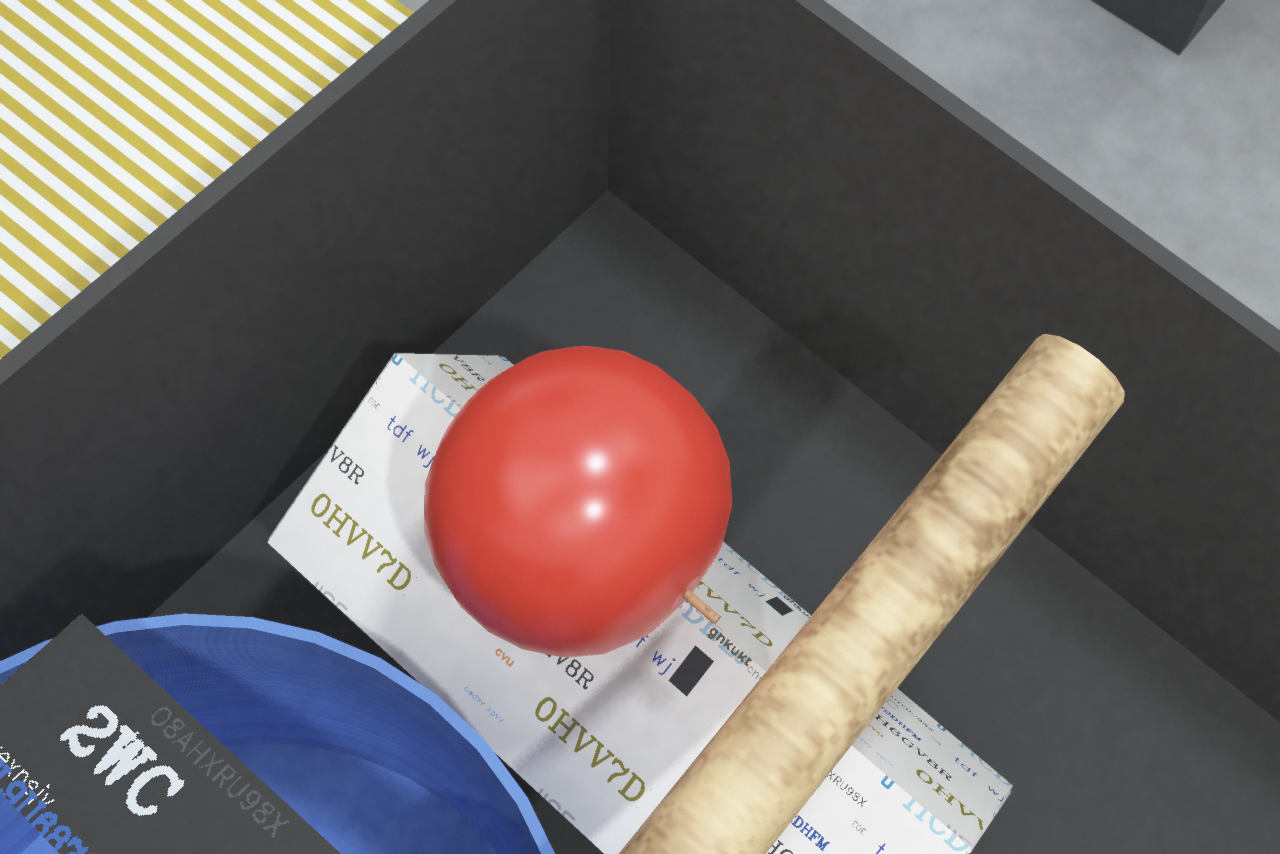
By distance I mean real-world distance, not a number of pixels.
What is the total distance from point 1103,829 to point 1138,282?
190 millimetres

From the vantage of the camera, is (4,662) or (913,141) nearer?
(4,662)

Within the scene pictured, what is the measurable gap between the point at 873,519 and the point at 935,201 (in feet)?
0.445

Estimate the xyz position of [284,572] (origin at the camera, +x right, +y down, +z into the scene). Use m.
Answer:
(-0.116, 0.048, 0.575)

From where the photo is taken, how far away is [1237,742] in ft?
1.836

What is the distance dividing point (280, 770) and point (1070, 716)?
25.0 cm

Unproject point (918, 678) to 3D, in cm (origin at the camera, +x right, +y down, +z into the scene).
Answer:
(8.9, 8.1, 56.6)

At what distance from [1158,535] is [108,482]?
30.8 cm

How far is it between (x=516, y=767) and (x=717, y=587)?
0.075 meters

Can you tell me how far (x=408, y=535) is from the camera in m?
0.499

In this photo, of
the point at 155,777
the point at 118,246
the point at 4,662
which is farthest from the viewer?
the point at 118,246

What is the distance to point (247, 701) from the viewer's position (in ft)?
1.662

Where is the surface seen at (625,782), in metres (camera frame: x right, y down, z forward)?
(-0.004, 0.097, 0.478)

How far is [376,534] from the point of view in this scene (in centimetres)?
50.3

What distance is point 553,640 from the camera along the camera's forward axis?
16.55 inches

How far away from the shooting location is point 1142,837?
54.7 centimetres

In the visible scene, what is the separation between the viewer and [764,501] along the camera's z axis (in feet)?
1.933

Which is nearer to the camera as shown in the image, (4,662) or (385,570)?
(4,662)

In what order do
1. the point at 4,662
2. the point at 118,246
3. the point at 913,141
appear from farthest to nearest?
the point at 118,246 → the point at 913,141 → the point at 4,662

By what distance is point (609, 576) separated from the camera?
0.407m

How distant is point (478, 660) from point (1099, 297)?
0.644 ft

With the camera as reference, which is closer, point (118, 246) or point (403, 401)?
point (403, 401)

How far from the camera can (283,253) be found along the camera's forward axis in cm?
48.2
